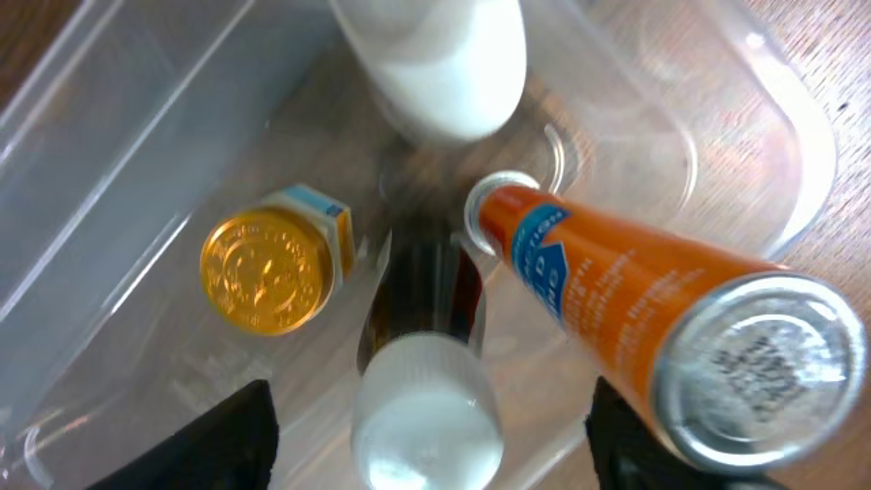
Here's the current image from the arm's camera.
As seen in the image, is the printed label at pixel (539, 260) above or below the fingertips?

above

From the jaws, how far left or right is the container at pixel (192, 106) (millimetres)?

98 to the left

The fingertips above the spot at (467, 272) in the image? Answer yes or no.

no

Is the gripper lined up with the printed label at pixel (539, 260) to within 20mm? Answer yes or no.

no

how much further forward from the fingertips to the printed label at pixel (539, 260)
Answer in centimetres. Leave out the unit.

1.6

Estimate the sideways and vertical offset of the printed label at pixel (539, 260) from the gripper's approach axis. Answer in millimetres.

24 to the right, 26 up

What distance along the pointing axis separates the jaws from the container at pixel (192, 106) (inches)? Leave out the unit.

4.4

